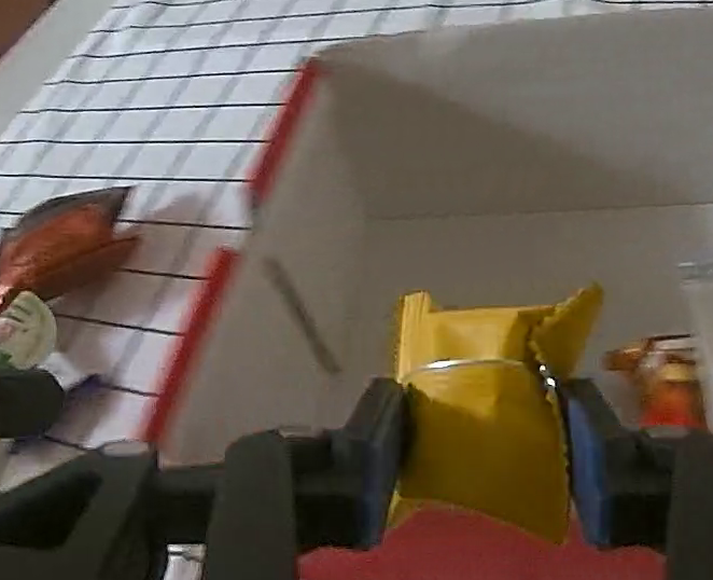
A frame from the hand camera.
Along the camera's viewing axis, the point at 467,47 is 33.4 cm out.
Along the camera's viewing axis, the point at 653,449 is 9.4 cm out.
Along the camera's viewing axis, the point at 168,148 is 53.8 cm out.
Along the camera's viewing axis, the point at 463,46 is 33.5 cm out.
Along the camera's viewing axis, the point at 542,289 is 36.3 cm out.
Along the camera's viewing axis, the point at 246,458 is 9.3 cm out.
